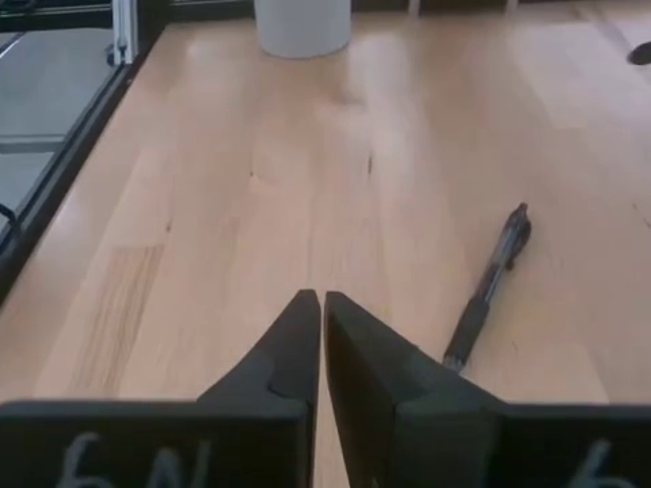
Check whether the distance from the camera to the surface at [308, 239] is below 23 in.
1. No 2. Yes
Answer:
2.
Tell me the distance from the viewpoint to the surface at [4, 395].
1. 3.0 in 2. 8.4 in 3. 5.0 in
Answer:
2.
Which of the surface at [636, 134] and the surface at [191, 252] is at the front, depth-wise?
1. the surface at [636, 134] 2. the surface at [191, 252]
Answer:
2.
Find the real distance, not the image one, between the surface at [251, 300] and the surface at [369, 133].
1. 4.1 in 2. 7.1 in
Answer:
2.
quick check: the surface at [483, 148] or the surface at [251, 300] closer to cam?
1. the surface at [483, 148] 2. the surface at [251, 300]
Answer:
2.
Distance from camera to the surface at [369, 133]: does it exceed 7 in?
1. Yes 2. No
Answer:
1.
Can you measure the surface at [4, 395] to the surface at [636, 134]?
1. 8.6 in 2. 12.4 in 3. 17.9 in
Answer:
3.
